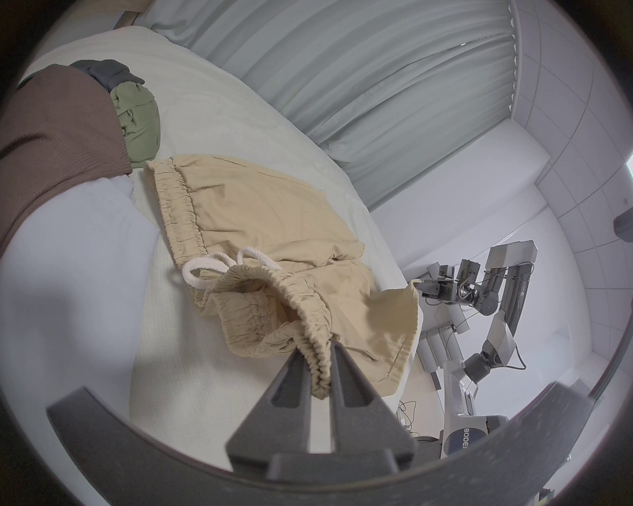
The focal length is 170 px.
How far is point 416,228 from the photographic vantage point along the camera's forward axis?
1.944 meters

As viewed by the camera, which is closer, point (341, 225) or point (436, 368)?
point (341, 225)

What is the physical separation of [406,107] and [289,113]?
0.968 metres

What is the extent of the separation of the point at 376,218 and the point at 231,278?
7.590 ft

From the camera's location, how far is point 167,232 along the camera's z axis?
4.63 inches

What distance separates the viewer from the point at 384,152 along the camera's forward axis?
1460 millimetres

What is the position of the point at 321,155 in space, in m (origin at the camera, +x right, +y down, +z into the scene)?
(0.033, -0.638, 1.028)

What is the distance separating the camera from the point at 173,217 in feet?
0.399

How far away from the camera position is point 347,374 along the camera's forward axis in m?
0.062

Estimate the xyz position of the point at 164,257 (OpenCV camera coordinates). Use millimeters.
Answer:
(-129, 4, 115)

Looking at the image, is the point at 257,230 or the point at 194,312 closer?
the point at 194,312

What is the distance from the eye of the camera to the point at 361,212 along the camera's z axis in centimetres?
101.3

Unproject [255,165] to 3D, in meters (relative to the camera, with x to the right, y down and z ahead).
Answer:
(-0.108, -0.157, 0.273)

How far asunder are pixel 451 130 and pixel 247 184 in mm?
2283

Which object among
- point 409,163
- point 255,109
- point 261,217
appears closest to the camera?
point 261,217

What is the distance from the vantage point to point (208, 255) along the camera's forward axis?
0.435 ft

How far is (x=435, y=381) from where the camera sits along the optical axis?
197.4 centimetres

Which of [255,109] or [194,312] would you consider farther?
[255,109]

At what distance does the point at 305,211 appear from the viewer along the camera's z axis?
0.317m

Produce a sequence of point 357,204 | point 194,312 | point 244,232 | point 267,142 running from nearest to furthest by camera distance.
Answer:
point 194,312 < point 244,232 < point 267,142 < point 357,204

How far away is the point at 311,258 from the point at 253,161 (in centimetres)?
23.3

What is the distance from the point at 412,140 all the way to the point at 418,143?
11.3 cm

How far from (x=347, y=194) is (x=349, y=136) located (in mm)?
692
